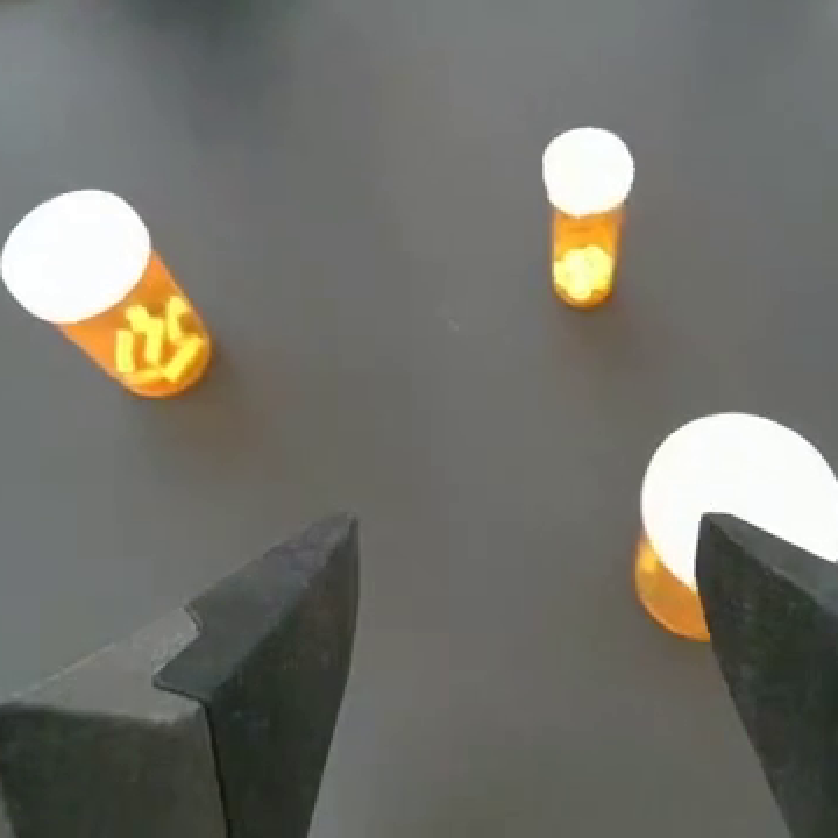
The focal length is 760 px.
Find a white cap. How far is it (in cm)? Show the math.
Location: (73, 257)
Opposite edges: (25, 306), (127, 204)
Span in pixels = sqrt((127 - 25)^2 + (306 - 204)^2) = 144 px
Actual span ≈ 4.5 cm
Distance from the camera = focal length * actual span / span in pixels = 760 * 4.5 / 144 = 23.8 cm
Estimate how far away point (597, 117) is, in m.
0.322
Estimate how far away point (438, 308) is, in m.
0.290
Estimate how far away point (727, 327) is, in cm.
27.2
